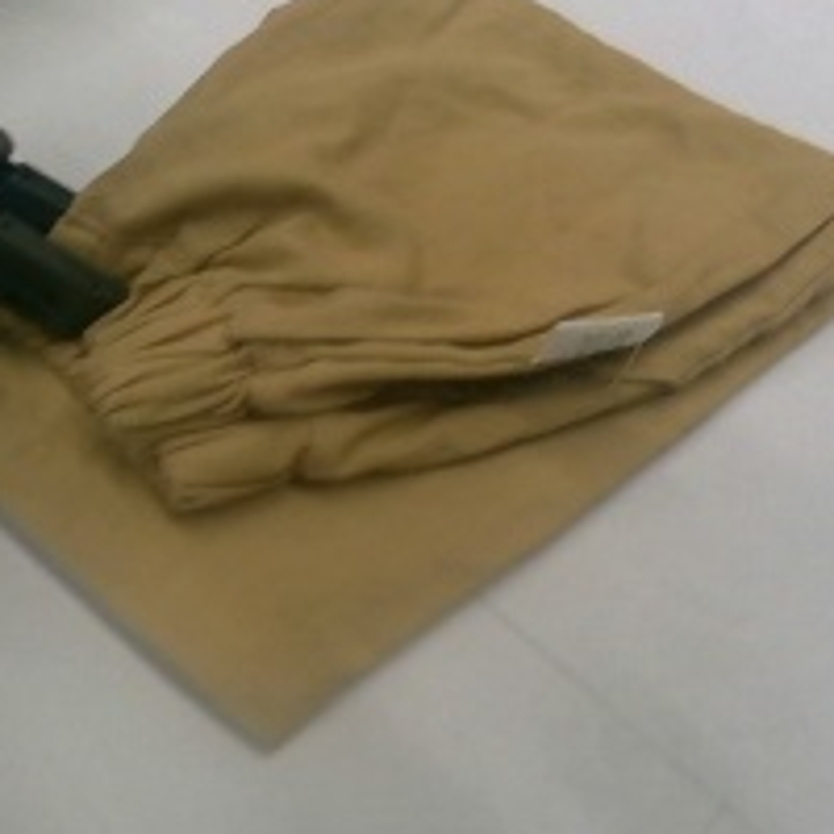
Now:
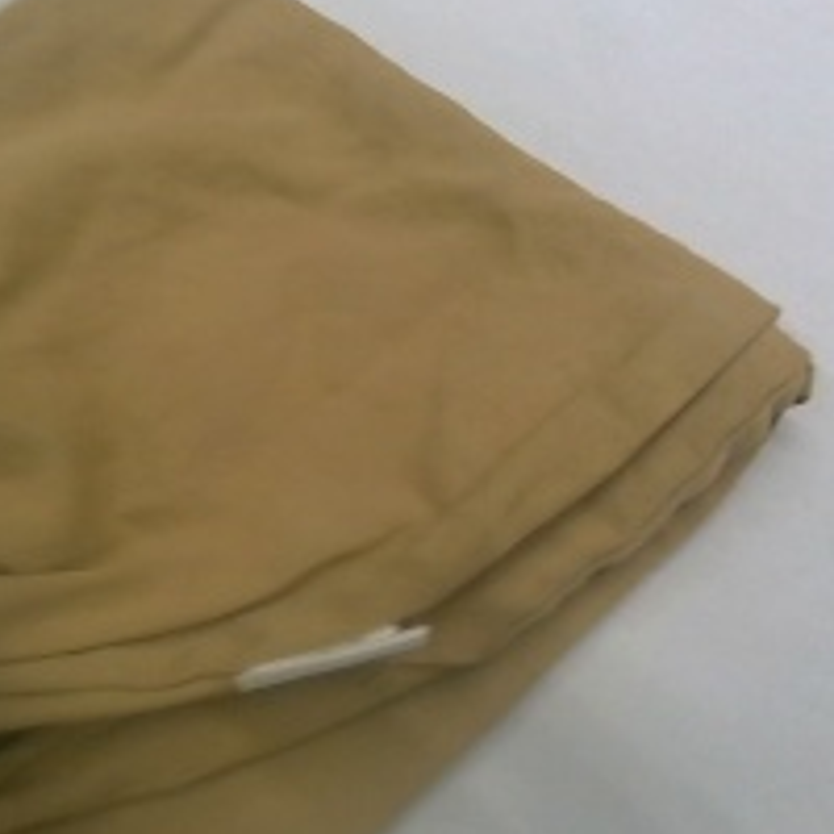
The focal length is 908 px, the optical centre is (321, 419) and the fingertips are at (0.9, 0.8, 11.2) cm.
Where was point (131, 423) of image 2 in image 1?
[428, 239]
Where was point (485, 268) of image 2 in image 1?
[665, 156]
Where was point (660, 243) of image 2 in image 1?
[791, 141]
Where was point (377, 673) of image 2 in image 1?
[611, 381]
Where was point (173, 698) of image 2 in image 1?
[488, 371]
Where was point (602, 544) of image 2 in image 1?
[762, 312]
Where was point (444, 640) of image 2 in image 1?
[657, 360]
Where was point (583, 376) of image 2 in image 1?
[740, 216]
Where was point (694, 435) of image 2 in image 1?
[823, 247]
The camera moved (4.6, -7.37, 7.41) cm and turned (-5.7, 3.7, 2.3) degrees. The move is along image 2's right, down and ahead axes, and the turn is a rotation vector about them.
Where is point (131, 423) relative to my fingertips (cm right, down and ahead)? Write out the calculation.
Match in image 1: (428, 239)
Lens distortion: small
Corrected for the turn = (428, 239) rotated by (5.7, -3.7, -2.3) degrees = (362, 141)
Parallax in y = 141 - 423 = -282 px
Pixels from centre = 141 - 419 = -278 px
Depth = (focal length * move down - pixels from centre * move ahead) / parallax = (908 * (-7.37) - (-278) * 7.41) / (-282) = (-6691.96 - (-2059.98)) / (-282) = -4631.98 / (-282) = 16.4 cm
Right of the camera = (x - centre x) * depth / focal length = (131 - 321) * 16.4 / 908 = -3.4 cm
Down from the camera = (y - centre y) * depth / focal length = (423 - 419) * 16.4 / 908 = 0.1 cm
Offset = (right, down, depth) - fingertips = (-3.4, 0.1, 16.4) - (0.9, 0.8, 11.2) = (-4.3, -0.7, 5.2) cm
Would closing now pinch that exact spot? no
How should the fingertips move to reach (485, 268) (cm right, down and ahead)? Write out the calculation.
Match in image 1: (665, 156)
Lens distortion: small
Corrected for the turn = (665, 156) rotated by (5.7, -3.7, -2.3) degrees = (597, 49)
Parallax in y = 49 - 268 = -219 px
Pixels from centre = 49 - 419 = -370 px
Depth = (focal length * move down - pixels from centre * move ahead) / parallax = (908 * (-7.37) - (-370) * 7.41) / (-219) = (-6691.96 - (-2741.7)) / (-219) = -3950.26 / (-219) = 18.0 cm
Right of the camera = (x - centre x) * depth / focal length = (485 - 321) * 18.0 / 908 = 3.3 cm
Down from the camera = (y - centre y) * depth / focal length = (268 - 419) * 18.0 / 908 = -3.0 cm
Offset = (right, down, depth) - fingertips = (3.3, -3.0, 18.0) - (0.9, 0.8, 11.2) = (2.4, -3.8, 6.8) cm
Would closing now pinch that exact spot? no
